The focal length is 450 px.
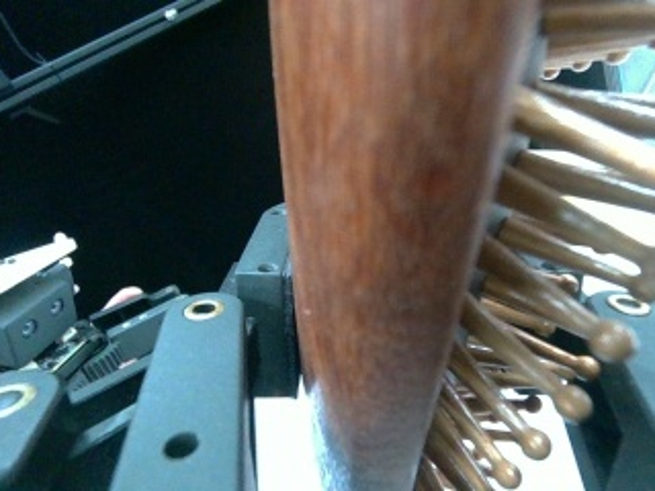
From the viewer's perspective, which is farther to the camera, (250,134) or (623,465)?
(250,134)

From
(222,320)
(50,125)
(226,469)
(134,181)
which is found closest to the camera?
(226,469)

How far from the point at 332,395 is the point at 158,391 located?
2.4 cm

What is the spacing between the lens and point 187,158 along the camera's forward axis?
3.815 ft

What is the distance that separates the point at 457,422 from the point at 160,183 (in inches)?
46.55

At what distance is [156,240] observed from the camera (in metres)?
1.199

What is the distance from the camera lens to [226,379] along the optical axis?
0.062m

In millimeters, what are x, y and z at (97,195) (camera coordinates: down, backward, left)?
(-121, -1111, 554)

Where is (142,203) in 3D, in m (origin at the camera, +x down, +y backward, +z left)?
(-0.106, -1.156, 0.465)

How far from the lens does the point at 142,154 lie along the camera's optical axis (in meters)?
1.118

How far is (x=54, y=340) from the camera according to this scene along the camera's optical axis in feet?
0.836

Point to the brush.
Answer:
(385, 205)

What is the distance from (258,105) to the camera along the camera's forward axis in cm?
119.6

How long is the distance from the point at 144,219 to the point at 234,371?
119.8 cm

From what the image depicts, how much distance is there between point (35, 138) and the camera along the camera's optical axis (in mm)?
1020

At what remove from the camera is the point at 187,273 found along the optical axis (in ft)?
4.127

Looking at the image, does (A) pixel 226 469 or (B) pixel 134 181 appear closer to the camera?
(A) pixel 226 469

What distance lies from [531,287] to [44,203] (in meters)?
1.226
